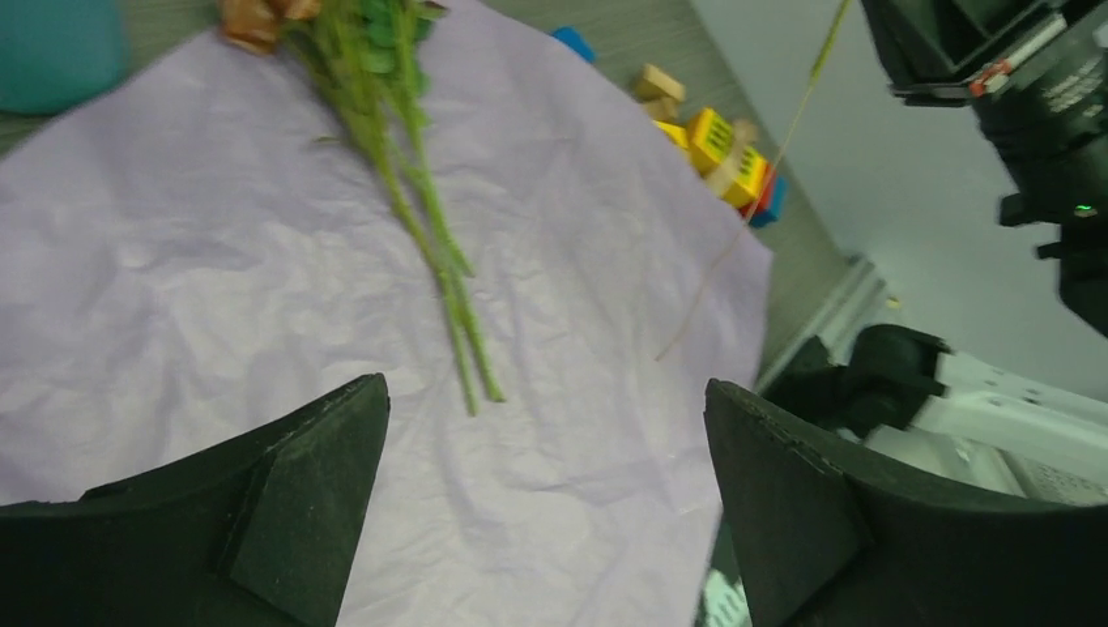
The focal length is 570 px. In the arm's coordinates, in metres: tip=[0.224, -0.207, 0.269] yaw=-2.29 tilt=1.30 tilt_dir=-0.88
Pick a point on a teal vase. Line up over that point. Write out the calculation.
Teal vase: pixel (63, 38)
Where the gripper would land: (341, 475)
Offset right in the picture ~ -0.181 m
Offset up in the picture ~ 0.202 m
Picture right, in the arm's axes = (cos(yaw), sin(yaw)) = (cos(-2.29), sin(-2.29)) = (-0.659, -0.752)
Picture up, in the arm's axes = (-sin(yaw), cos(yaw)) = (0.752, -0.659)
Move = offset right * picture right + offset up * picture up = -0.181 * (-0.659, -0.752) + 0.202 * (0.752, -0.659) = (0.271, 0.003) m
New position = tip + move = (0.224, -0.207) + (0.271, 0.003) = (0.495, -0.204) m
Length of the move = sqrt(0.271**2 + 0.003**2) = 0.271 m
Lined up to begin with (within 0.02 m)? 0.271 >= 0.02, so no
